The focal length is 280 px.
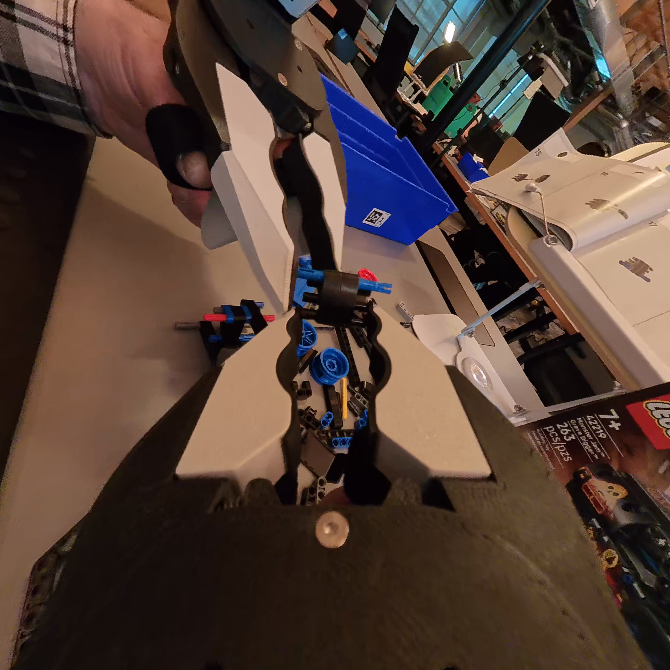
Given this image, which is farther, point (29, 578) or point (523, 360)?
point (523, 360)

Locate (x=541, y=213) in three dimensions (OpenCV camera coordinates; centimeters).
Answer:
(23.0, -13.6, 31.3)

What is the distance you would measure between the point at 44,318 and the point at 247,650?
201mm

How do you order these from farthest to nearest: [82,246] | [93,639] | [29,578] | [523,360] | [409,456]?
[523,360] → [82,246] → [29,578] → [409,456] → [93,639]

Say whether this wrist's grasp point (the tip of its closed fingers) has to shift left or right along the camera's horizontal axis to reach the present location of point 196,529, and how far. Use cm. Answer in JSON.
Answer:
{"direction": "left", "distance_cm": 2.5}

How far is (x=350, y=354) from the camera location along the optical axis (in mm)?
283

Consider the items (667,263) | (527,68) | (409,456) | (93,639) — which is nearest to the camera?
(93,639)

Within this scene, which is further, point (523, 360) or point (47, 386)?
point (523, 360)

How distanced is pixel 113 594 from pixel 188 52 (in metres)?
0.16

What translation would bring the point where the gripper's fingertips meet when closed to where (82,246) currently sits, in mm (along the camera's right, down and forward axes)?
(-177, -47, 44)

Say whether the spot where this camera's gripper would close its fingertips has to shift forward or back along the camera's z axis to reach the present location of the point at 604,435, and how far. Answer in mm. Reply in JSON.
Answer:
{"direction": "forward", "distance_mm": 48}

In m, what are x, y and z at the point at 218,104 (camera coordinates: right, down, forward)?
(-0.045, -0.089, 0.109)

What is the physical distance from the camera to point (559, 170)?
35.0 cm

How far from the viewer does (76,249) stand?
0.19 m

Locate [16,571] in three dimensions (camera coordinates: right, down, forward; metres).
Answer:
(-0.130, 0.097, 0.115)

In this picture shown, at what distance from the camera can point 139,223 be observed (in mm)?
233

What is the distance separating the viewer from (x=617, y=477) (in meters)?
0.19

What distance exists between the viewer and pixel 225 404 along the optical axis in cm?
7.8

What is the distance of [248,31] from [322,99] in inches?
1.88

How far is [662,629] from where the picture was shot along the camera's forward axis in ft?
0.56

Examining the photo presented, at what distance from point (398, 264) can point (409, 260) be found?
0.05 metres

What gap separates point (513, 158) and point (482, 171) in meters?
0.23

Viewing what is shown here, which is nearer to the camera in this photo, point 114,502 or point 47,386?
point 114,502

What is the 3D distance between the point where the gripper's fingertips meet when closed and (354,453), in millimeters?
138

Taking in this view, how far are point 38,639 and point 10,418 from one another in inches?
5.48

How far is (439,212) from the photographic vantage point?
0.48 m

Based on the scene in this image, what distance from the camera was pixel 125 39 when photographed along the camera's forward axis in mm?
135
